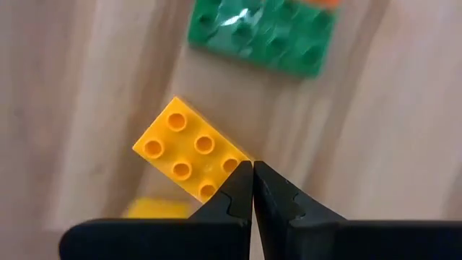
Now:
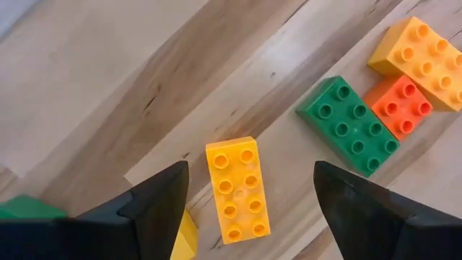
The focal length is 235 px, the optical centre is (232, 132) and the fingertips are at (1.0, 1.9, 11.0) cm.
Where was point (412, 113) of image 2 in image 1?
out of view
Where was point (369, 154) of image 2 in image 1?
[299, 47]
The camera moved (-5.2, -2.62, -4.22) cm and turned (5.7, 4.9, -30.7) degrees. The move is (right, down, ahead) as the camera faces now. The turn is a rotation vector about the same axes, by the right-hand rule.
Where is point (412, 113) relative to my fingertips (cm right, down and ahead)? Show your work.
Match in image 1: out of view, so can't triangulate
Estimated depth ≈ 15.0 cm
Right of the camera ≈ 11.7 cm
Down from the camera ≈ -1.2 cm
From the fingertips = (right, down, depth) - fingertips = (11.7, -1.2, 15.0) - (1.0, 1.9, 11.0) = (10.7, -3.1, 4.0) cm
Between the fingers? no
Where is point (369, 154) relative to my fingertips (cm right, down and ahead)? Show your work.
Match in image 1: (299, 47)
Lens distortion: small
Corrected for the turn = (299, 47) rotated by (-5.7, -4.9, 30.7) degrees = (304, 112)
Parallax in x = 304 - 369 = -65 px
Pixels from centre = 304 - 232 = 72 px
Depth = (focal length × move right - pixels from centre × move ahead) / parallax = (235 × (-5.2) - 72 × (-4.22)) / (-65) = (-1222 - (-303.84)) / (-65) = -918.16 / (-65) = 14.1 cm
Right of the camera = (x - centre x) × depth / focal length = (369 - 232) × 14.1 / 235 = 8.2 cm
Down from the camera = (y - centre y) × depth / focal length = (154 - 132) × 14.1 / 235 = 1.3 cm
From the fingertips = (right, down, depth) - fingertips = (8.2, 1.3, 14.1) - (1.0, 1.9, 11.0) = (7.2, -0.6, 3.1) cm
Between the fingers? no
